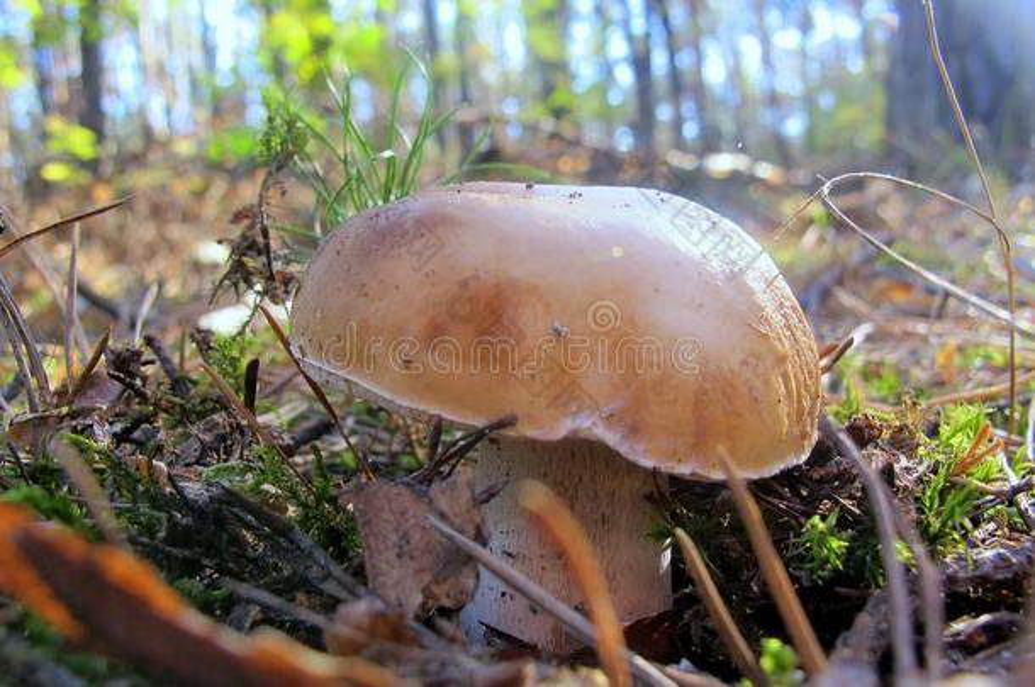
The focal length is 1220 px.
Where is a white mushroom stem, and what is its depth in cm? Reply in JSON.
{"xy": [542, 560], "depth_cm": 25.1}
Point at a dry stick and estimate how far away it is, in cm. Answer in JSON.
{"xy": [888, 557], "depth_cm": 18.1}
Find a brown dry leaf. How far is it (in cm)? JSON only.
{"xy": [414, 543], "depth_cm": 21.4}
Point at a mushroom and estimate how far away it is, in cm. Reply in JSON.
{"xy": [567, 362], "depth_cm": 21.5}
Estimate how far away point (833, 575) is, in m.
0.245
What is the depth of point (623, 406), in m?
0.214
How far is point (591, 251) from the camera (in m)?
0.224
